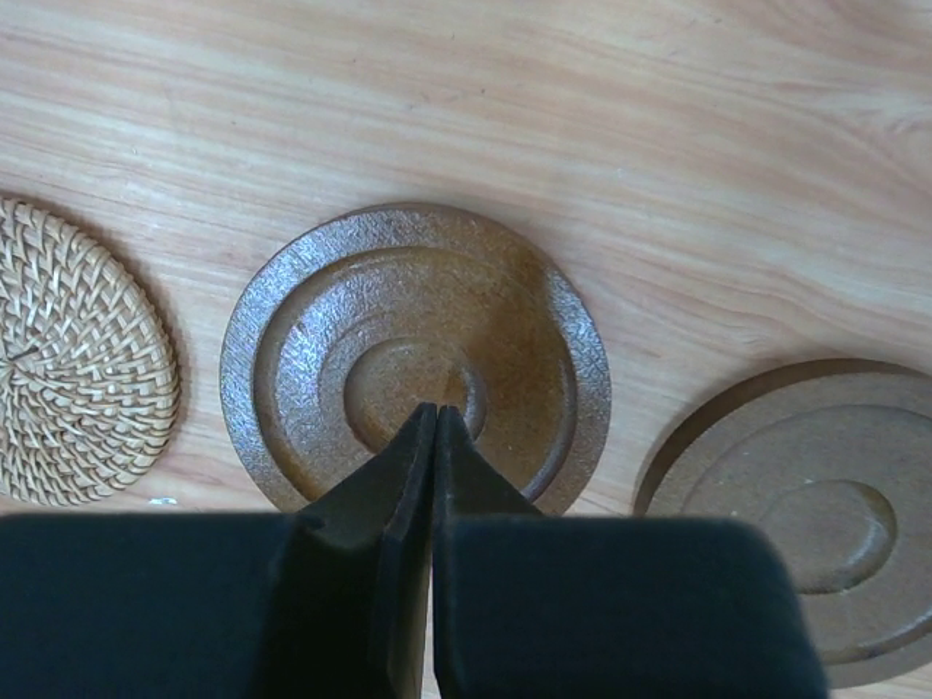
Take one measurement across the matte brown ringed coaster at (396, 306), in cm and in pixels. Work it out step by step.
Physical size: about 10.6 cm
Edge pixels: (222, 356), (606, 358)
Apparent size = sqrt((606 - 222)^2 + (358 - 356)^2) = 384 px
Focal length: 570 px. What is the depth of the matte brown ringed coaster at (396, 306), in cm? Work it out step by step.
Distance from the camera = focal length * physical size / apparent size = 570 * 10.6 / 384 = 15.7 cm
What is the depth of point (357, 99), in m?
0.143
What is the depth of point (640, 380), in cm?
16.2
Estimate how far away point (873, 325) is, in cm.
15.2
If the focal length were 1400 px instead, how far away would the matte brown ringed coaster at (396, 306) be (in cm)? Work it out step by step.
Distance from the camera = focal length * physical size / apparent size = 1400 * 10.6 / 384 = 38.6 cm
